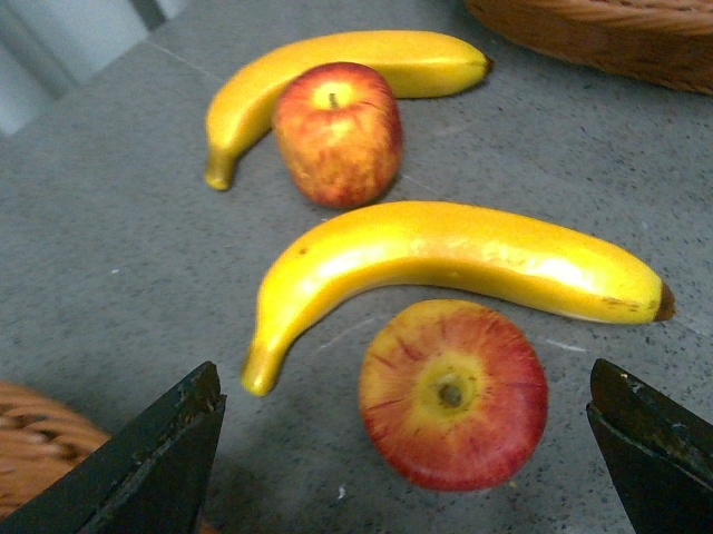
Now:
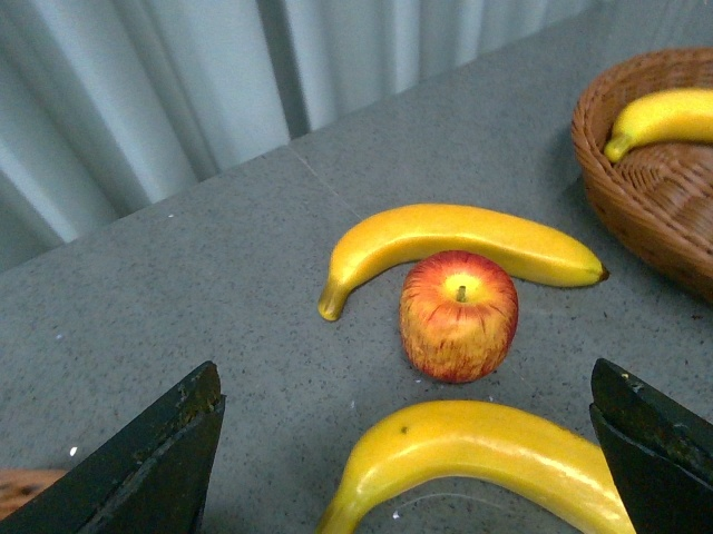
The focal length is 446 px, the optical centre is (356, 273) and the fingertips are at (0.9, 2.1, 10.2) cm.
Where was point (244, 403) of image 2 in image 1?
[150, 291]
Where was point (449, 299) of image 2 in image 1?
[318, 108]
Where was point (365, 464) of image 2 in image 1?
[275, 297]
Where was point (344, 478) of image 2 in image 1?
[258, 319]
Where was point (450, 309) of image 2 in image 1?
[320, 116]
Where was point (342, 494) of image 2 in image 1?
[260, 333]
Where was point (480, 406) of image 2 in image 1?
[378, 208]
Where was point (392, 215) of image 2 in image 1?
[259, 63]
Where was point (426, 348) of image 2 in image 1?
[310, 170]
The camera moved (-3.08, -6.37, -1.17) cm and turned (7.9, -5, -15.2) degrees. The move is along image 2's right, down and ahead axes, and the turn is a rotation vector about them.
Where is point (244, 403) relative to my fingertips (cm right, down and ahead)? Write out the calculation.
Same point in image 1: (150, 291)
Lens distortion: small
Corrected for the turn = (150, 291) rotated by (-7.9, 5, 15.2) degrees = (188, 302)
Parallax in y = 302 − 403 = -101 px
Pixels from centre = 302 − 273 = 29 px
Depth = (focal length × move down − pixels from centre × move ahead) ÷ parallax = (446 × (-6.37) − 29 × (-1.17)) ÷ (-101) = (-2841.02 − (-33.93)) ÷ (-101) = -2807.09 ÷ (-101) = 27.8 cm
Right of the camera = (x − centre x) × depth ÷ focal length = (244 − 356) × 27.8 ÷ 446 = -7.0 cm
Down from the camera = (y − centre y) × depth ÷ focal length = (403 − 273) × 27.8 ÷ 446 = 8.1 cm
From the fingertips = (right, down, depth) − fingertips = (-7.0, 8.1, 27.8) − (0.9, 2.1, 10.2) = (-7.9, 6.0, 17.6) cm
Would the fingertips close on that exact spot? no
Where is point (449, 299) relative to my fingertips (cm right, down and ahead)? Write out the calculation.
Same point in image 1: (318, 108)
Lens distortion: small
Corrected for the turn = (318, 108) rotated by (-7.9, 5, 15.2) degrees = (392, 175)
Parallax in y = 175 − 299 = -124 px
Pixels from centre = 175 − 273 = -98 px
Depth = (focal length × move down − pixels from centre × move ahead) ÷ parallax = (446 × (-6.37) − (-98) × (-1.17)) ÷ (-124) = (-2841.02 − 114.66) ÷ (-124) = -2955.68 ÷ (-124) = 23.8 cm
Right of the camera = (x − centre x) × depth ÷ focal length = (449 − 356) × 23.8 ÷ 446 = 5.0 cm
Down from the camera = (y − centre y) × depth ÷ focal length = (299 − 273) × 23.8 ÷ 446 = 1.4 cm
From the fingertips = (right, down, depth) − fingertips = (5.0, 1.4, 23.8) − (0.9, 2.1, 10.2) = (4.1, -0.7, 13.6) cm
Would the fingertips close on that exact spot? no
